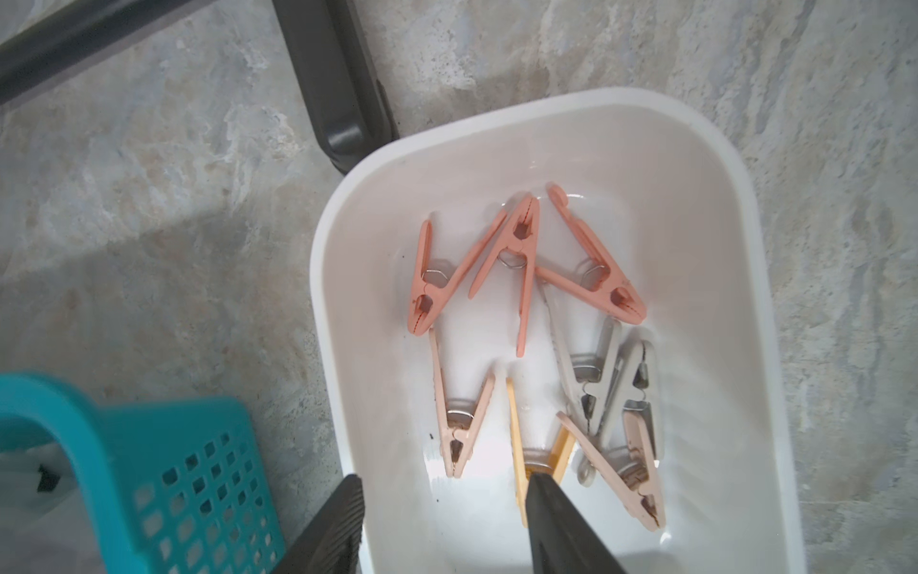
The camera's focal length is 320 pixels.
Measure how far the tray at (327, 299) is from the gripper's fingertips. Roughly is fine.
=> 81 mm
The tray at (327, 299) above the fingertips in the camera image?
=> yes
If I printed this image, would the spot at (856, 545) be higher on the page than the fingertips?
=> no
